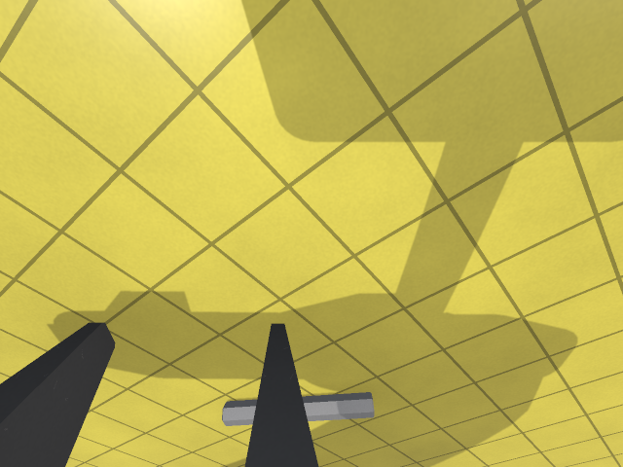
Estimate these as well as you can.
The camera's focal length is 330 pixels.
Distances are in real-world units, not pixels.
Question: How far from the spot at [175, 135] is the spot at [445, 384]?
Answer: around 118 mm

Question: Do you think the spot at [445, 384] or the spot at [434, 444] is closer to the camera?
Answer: the spot at [445, 384]

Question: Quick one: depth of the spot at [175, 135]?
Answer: around 65 mm

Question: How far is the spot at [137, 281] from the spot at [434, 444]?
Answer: around 143 mm

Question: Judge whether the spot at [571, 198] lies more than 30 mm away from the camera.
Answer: yes

